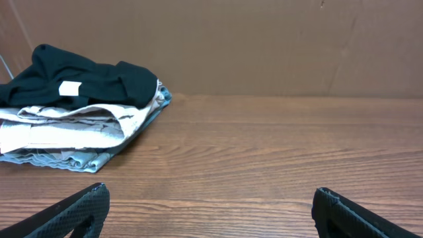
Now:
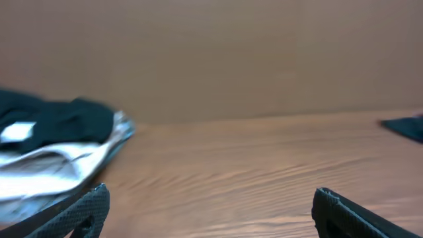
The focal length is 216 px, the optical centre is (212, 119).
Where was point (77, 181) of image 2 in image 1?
[120, 140]
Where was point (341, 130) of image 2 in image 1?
[394, 118]
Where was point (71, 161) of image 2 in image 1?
[115, 120]
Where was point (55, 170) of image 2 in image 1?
[101, 127]
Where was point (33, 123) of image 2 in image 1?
[80, 83]
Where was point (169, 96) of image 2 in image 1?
[208, 67]
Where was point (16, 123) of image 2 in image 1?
[68, 80]
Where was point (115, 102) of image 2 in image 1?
[155, 69]
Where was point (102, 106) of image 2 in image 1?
[147, 70]
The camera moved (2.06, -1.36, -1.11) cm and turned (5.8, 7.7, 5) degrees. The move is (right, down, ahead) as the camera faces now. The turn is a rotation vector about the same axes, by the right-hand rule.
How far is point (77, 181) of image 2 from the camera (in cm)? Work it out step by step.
Same point in image 1: (120, 140)
Lens distortion: small
With the camera's turn undone = (120, 140) rotated by (-5.8, -7.7, -5) degrees = (85, 175)
Disparity in x = 85 - 77 = 8 px, too small to triangulate
Estimated depth ~ 31.2 cm
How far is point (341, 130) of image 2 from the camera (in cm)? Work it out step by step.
Same point in image 1: (394, 118)
Lens distortion: small
With the camera's turn undone = (394, 118) rotated by (-5.8, -7.7, -5) degrees = (350, 126)
Disparity in x = 350 - 341 = 9 px, too small to triangulate
Estimated depth ~ 60.2 cm
